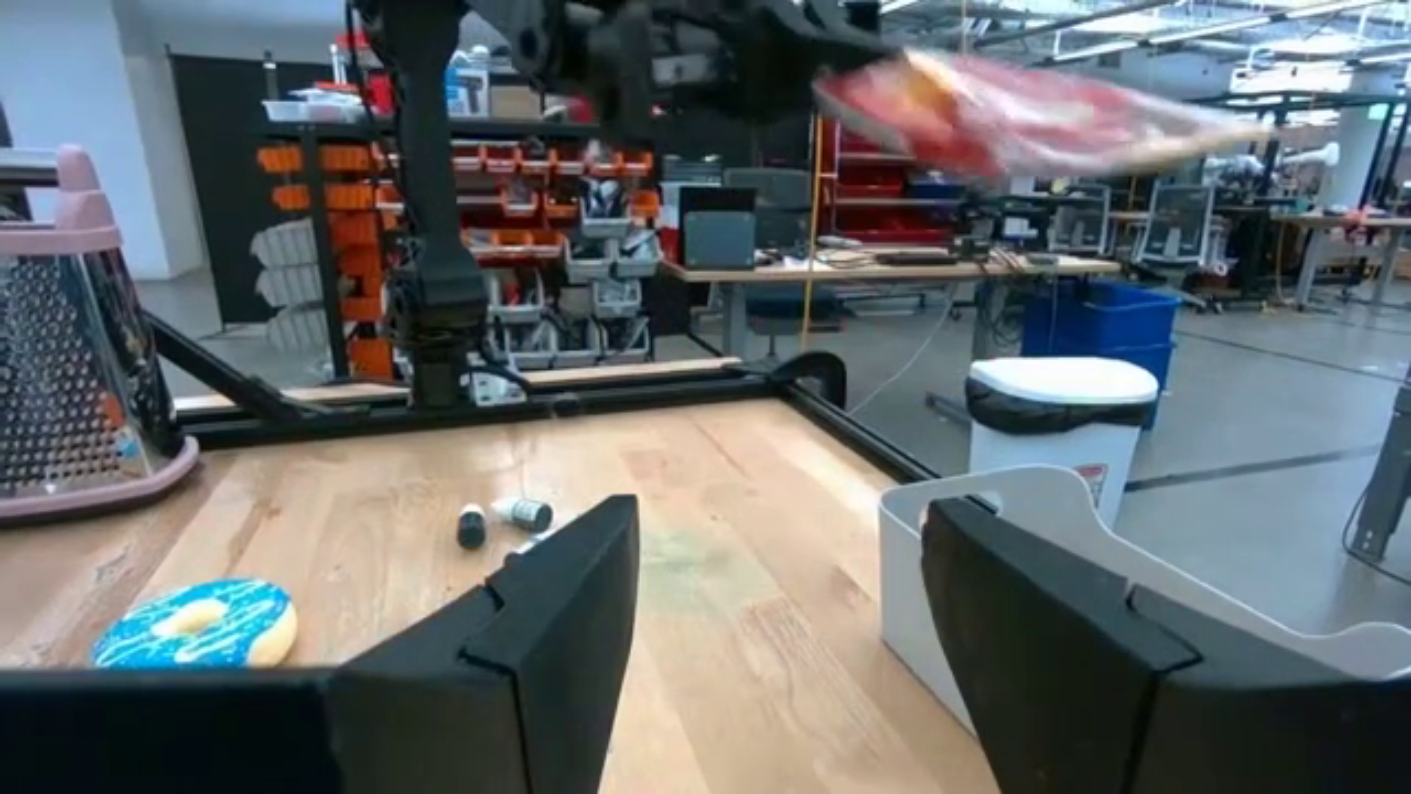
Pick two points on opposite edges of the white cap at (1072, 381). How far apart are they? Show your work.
Real span ≈ 43.7 cm
Edge pixels: (977, 381), (1156, 381)
Apparent span = 1156 - 977 = 179 px
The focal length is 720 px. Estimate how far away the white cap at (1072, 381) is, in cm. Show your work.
Depth = focal length × real span / apparent span = 720 × 43.7 / 179 = 175.8 cm
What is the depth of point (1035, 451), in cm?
169.0
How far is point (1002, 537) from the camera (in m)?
0.089
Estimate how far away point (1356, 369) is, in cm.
381.4
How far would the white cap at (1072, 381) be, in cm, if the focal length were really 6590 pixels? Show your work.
Depth = focal length × real span / apparent span = 6590 × 43.7 / 179 = 1608.8 cm
